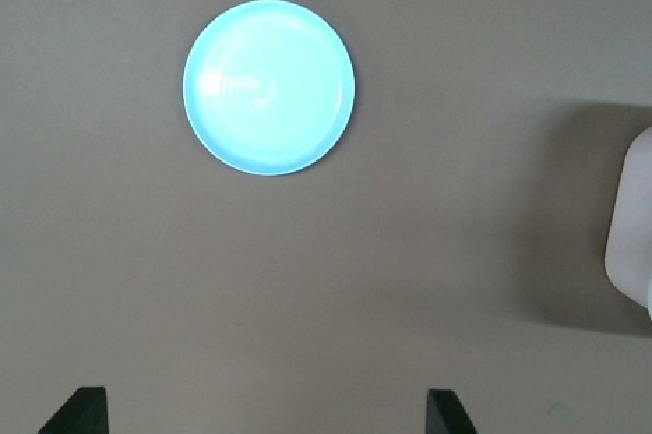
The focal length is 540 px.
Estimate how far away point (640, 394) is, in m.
0.639
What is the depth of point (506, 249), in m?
0.618
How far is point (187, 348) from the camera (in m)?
0.649
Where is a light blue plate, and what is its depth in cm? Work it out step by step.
Position in the image: (270, 77)
Opposite edges: (268, 0), (268, 175)
Apparent size = 175 − 0 = 175 px
Actual size ≈ 18.5 cm
Distance from the camera = focal length × actual size ÷ apparent size = 540 × 18.5 ÷ 175 = 57.1 cm
